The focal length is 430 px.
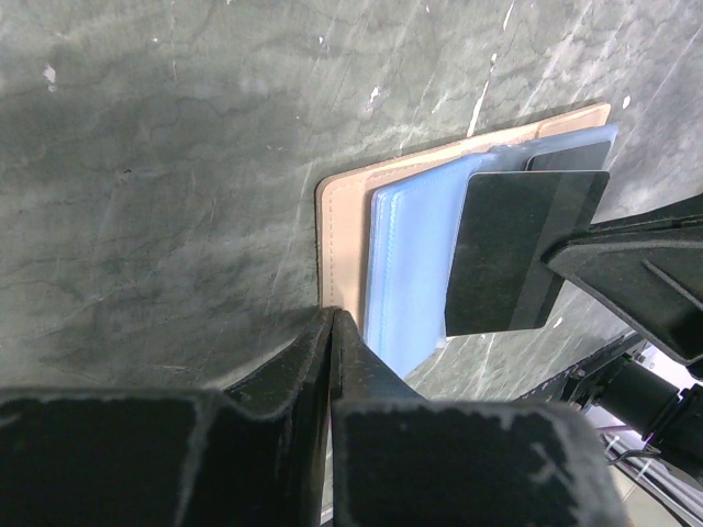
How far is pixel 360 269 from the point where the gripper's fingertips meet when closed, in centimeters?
1.8

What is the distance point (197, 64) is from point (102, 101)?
20 millimetres

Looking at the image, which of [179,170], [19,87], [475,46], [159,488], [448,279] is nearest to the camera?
[159,488]

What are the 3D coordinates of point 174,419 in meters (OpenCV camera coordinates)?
(-0.013, 0.012, 0.033)

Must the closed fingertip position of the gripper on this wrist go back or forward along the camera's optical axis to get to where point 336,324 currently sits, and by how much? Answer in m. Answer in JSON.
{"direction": "back", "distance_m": 0.025}

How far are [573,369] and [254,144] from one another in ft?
1.329

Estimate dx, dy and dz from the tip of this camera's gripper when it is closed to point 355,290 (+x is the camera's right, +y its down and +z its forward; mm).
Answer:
(0, -10, 0)

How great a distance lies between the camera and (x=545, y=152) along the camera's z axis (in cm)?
16.6

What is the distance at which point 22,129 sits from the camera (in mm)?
78

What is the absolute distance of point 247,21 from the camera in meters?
0.092

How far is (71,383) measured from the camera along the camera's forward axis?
0.353ft

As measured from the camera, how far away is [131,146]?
3.54 inches

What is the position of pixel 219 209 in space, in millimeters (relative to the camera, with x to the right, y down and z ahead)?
(-33, -15, 109)

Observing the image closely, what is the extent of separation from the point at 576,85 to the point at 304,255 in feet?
0.457

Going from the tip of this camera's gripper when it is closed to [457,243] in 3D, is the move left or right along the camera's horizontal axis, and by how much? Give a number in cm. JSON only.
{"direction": "right", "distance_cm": 4.0}

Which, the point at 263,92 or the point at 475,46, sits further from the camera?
the point at 475,46

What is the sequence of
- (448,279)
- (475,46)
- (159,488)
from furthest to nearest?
(448,279) > (475,46) > (159,488)

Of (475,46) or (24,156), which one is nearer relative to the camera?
(24,156)

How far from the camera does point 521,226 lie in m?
0.167

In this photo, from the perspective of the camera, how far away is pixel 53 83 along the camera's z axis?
7.7 centimetres

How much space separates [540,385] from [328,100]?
0.342m

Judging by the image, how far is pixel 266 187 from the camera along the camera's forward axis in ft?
0.375

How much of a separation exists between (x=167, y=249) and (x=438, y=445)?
0.302ft

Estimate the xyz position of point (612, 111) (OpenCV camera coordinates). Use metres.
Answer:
(0.129, -0.077, 0.211)

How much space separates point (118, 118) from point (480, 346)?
8.61 inches

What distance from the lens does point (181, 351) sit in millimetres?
123

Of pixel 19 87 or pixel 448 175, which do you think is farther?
pixel 448 175
